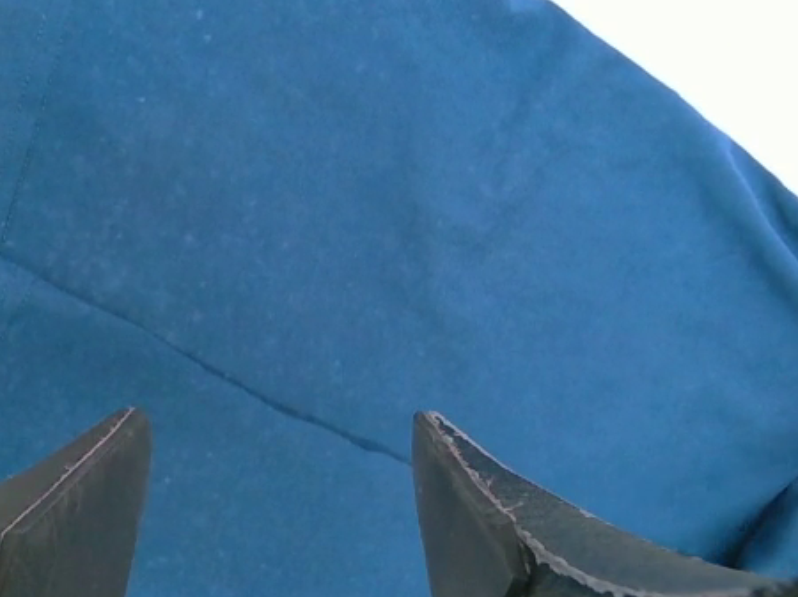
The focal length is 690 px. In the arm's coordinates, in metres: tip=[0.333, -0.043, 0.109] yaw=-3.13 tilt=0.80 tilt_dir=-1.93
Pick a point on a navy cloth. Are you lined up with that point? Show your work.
Navy cloth: at (272, 179)
Spot straight below the gripper: (188, 351)
Gap right in the picture ≈ 0.030 m
Gap up in the picture ≈ 0.060 m
Picture right, in the arm's axes = (cos(yaw), sin(yaw)) = (cos(-3.13), sin(-3.13)) = (-1.000, -0.012)
Picture up, in the arm's axes = (-sin(yaw), cos(yaw)) = (0.012, -1.000)
Move = gap right × picture right + gap up × picture up = 0.030 × (-1.000, -0.012) + 0.060 × (0.012, -1.000) = (-0.029, -0.060) m
Goal = tip + move = (0.333, -0.043) + (-0.029, -0.060) = (0.304, -0.103) m
Distance to move = √((-0.029)² + (-0.060)²) = 0.067 m
Lined up (within 0.02 m)? 0.067 ≥ 0.02, so no
